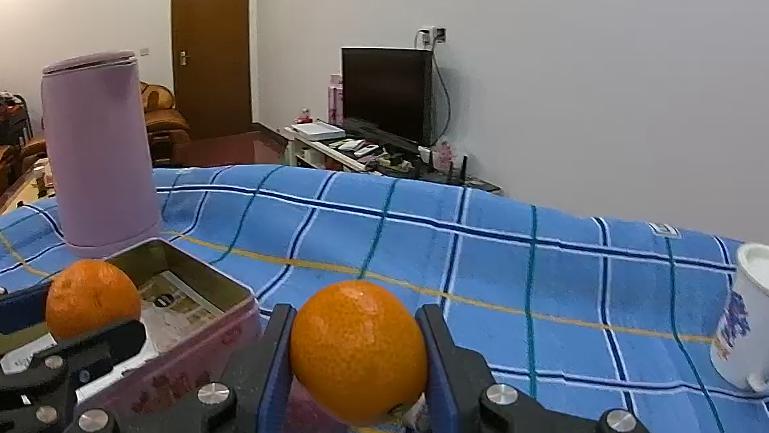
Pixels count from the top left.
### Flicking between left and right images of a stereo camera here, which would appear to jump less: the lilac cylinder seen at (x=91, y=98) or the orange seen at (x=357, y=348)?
the lilac cylinder

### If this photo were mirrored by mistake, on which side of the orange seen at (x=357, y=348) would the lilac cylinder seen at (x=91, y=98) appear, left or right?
right

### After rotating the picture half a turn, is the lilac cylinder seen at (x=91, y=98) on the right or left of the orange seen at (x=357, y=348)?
right

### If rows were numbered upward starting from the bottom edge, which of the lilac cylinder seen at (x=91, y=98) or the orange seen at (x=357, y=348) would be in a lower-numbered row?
the orange

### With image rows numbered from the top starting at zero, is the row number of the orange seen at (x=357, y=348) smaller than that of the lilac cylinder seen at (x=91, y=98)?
no

